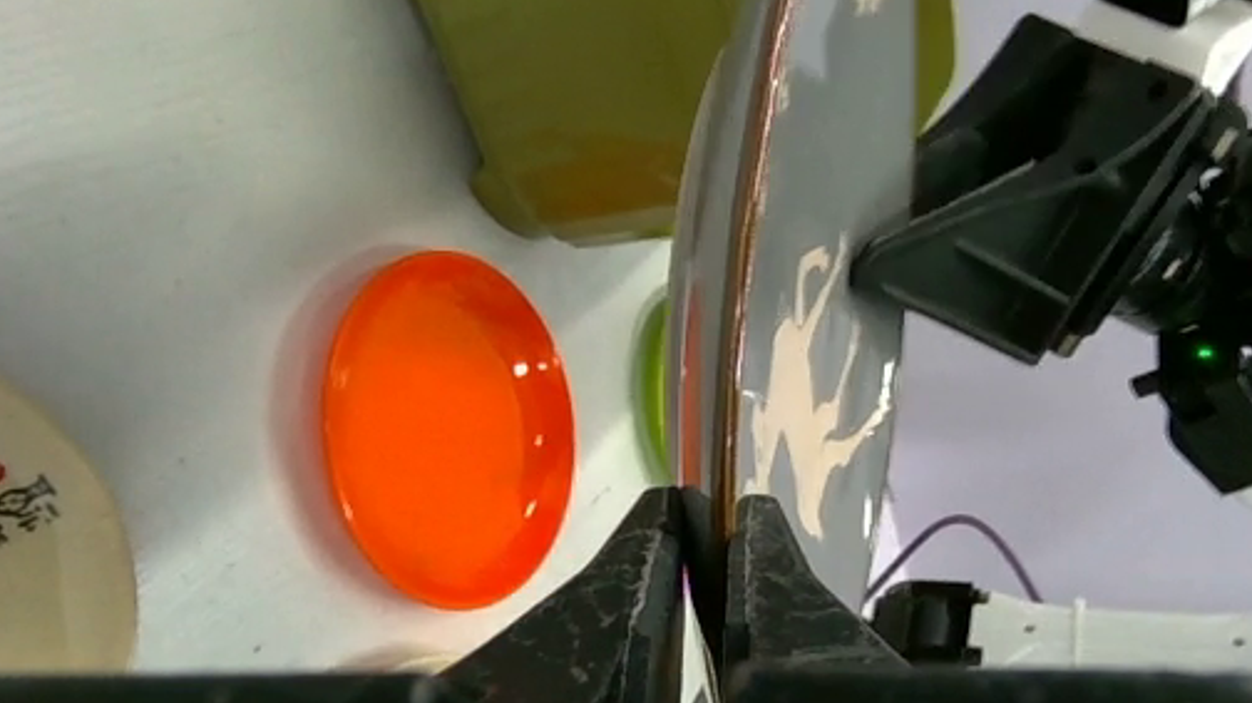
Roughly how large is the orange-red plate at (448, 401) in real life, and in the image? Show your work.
Real span ≈ 14.7 cm
Opposite edges: (449, 254), (449, 607)
Span in the image = 607 - 254 = 353 px
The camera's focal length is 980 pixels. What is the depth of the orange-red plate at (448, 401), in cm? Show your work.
Distance = focal length × real span / span in the image = 980 × 14.7 / 353 = 40.8 cm
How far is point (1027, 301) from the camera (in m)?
0.314
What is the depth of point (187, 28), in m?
0.329
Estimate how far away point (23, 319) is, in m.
0.275
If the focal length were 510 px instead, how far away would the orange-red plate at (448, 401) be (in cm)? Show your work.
Distance = focal length × real span / span in the image = 510 × 14.7 / 353 = 21.2 cm
